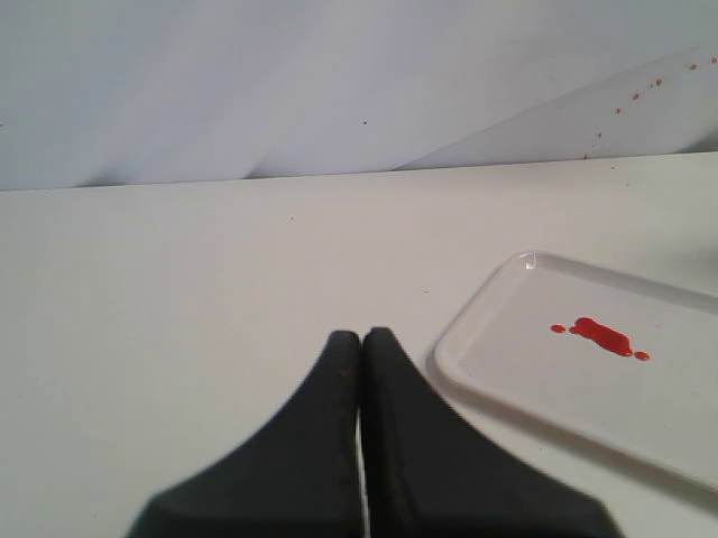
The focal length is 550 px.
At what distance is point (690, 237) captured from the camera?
1.731ft

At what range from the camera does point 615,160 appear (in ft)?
2.335

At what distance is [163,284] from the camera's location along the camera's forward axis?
0.528 m

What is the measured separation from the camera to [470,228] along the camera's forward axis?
0.583m

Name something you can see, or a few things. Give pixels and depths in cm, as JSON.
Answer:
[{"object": "tray", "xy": [481, 337], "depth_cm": 42.5}]

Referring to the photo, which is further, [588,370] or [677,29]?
[677,29]

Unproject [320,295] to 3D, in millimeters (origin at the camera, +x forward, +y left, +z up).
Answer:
(491, 32, -46)

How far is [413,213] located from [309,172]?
0.653 ft

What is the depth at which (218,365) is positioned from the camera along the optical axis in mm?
418

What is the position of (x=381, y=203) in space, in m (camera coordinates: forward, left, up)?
(0.652, -0.030, 0.048)

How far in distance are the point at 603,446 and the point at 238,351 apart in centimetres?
26.1

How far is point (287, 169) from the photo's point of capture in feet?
2.491

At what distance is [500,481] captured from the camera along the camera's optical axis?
0.064 meters

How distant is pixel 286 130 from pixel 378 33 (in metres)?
0.170

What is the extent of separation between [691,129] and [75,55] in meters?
0.777

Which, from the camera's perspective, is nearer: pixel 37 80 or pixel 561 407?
pixel 561 407

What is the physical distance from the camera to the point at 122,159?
75.4cm

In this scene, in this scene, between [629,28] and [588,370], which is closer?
[588,370]
